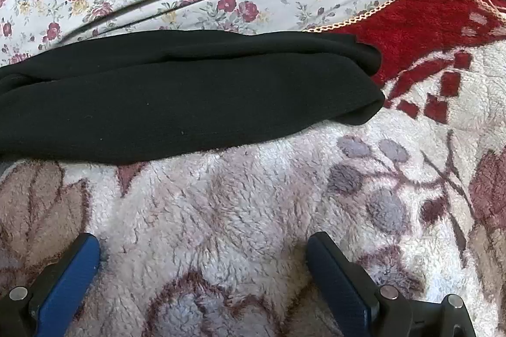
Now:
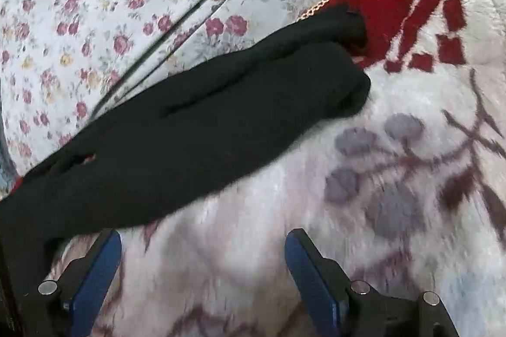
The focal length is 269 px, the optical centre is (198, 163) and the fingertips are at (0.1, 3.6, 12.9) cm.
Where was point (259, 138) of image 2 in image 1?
[269, 114]
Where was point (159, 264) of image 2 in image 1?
[143, 213]
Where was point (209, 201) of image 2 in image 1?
[209, 157]
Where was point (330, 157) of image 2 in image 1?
[333, 152]
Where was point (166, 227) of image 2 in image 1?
[152, 174]
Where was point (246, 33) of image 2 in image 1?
[253, 22]
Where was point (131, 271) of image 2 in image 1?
[101, 215]
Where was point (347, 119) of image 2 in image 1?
[347, 127]
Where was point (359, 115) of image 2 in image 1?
[358, 127]
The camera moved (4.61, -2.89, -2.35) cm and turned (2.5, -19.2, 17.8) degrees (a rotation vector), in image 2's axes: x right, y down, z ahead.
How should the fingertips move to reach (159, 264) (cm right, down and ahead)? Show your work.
Same point in image 1: (143, 213)
Lens distortion: small
Corrected for the turn = (143, 213) rotated by (-2.5, 19.2, -17.8) degrees = (253, 226)
Disparity in x = 253 - 159 = 94 px
Pixels from centre = 253 - 198 = 55 px
Depth = (focal length × move right - pixels from centre × move ahead) / disparity = (269 × 4.61 - 55 × (-2.35)) / 94 = (1240.09 - (-129.25)) / 94 = 1369.34 / 94 = 14.6 cm
Right of the camera ≈ -2.2 cm
Down from the camera ≈ 5.9 cm
Offset = (right, down, depth) - fingertips = (-2.2, 5.9, 14.6) - (0.1, 3.6, 12.9) = (-2.3, 2.3, 1.7) cm
Would closing now pinch that exact spot? no
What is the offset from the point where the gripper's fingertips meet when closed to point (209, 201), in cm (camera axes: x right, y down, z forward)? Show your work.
Same point in image 1: (209, 157)
Lens distortion: small
Corrected for the turn = (209, 157) rotated by (-2.5, 19.2, -17.8) degrees = (302, 151)
Disparity in x = 302 - 209 = 93 px
Pixels from centre = 302 - 198 = 104 px
Depth = (focal length × move right - pixels from centre × move ahead) / disparity = (269 × 4.61 - 104 × (-2.35)) / 93 = (1240.09 - (-244.4)) / 93 = 1484.49 / 93 = 16.0 cm
Right of the camera = (x - centre x) × depth / focal length = (209 - 198) × 16.0 / 269 = 0.7 cm
Down from the camera = (y - centre y) × depth / focal length = (201 - 163) × 16.0 / 269 = 2.3 cm
Offset = (right, down, depth) - fingertips = (0.7, 2.3, 16.0) - (0.1, 3.6, 12.9) = (0.6, -1.3, 3.1) cm
Would closing now pinch that exact spot? no
